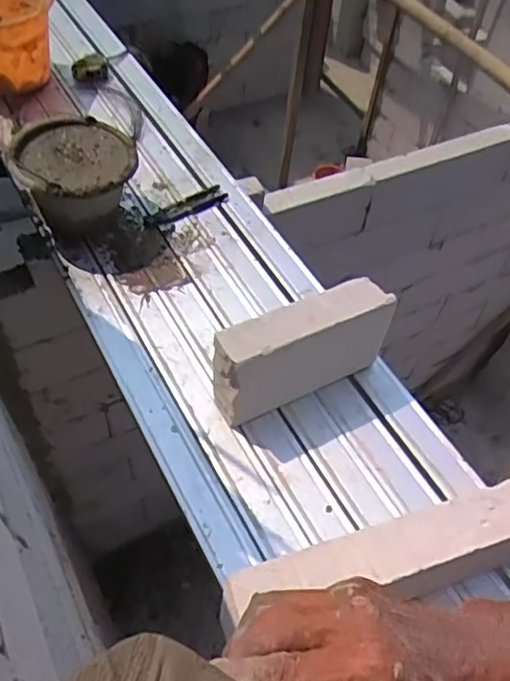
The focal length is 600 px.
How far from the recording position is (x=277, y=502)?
970 mm

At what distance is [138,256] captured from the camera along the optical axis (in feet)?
4.115

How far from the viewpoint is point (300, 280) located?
1.249m

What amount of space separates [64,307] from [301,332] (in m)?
0.651

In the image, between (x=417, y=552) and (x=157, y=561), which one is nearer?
(x=417, y=552)

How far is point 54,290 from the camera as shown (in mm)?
1336

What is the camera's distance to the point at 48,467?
202.9 centimetres

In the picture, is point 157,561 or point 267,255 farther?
point 157,561

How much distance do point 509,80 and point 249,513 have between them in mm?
1996

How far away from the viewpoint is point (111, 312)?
3.871 ft

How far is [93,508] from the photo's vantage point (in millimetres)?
2258

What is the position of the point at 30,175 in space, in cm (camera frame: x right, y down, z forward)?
(-42.9, -31.5, 116.5)

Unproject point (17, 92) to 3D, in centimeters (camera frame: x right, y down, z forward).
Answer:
(-61.0, -63.8, 157.1)

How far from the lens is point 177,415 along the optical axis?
105.2 cm

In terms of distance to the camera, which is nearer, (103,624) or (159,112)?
(159,112)

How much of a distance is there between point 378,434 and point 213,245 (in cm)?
55.1

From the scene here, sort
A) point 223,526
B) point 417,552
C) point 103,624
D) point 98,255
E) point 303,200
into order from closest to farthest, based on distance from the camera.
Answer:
point 417,552 < point 223,526 < point 98,255 < point 303,200 < point 103,624

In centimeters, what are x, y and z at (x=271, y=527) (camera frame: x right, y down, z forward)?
(2.6, 29.6, 94.5)

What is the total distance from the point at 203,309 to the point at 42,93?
0.858 meters

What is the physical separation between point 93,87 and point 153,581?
1.973 metres

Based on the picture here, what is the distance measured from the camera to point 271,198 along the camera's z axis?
1618 millimetres

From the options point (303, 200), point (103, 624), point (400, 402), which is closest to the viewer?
point (400, 402)

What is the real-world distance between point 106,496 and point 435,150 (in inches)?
63.78
